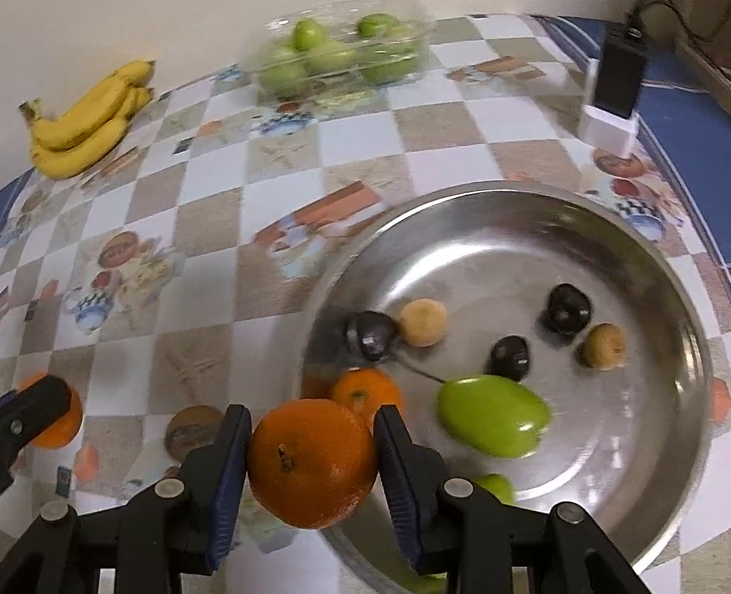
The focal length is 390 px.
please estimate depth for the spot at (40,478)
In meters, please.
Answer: 0.208
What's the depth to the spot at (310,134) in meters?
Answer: 0.317
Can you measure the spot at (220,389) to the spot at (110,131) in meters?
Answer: 0.389
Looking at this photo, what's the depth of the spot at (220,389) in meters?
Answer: 0.225
